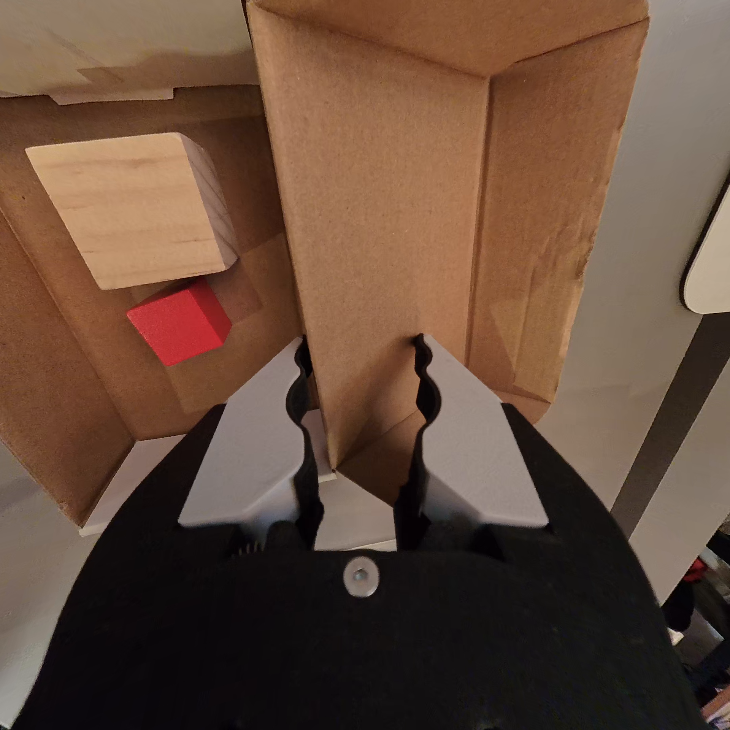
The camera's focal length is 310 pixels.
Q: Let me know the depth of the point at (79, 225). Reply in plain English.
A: The point at (79, 225) has a depth from the camera of 3.5 inches.
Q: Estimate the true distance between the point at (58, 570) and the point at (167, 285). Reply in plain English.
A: Measured point to point, the point at (58, 570) and the point at (167, 285) are 8.2 inches apart.
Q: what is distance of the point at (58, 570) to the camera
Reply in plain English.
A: The camera is separated from the point at (58, 570) by 7.6 inches.
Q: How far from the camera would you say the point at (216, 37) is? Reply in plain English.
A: Looking through the camera, the point at (216, 37) is about 4.2 inches away.
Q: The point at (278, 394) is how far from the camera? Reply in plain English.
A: The distance from the camera to the point at (278, 394) is 3.7 inches.
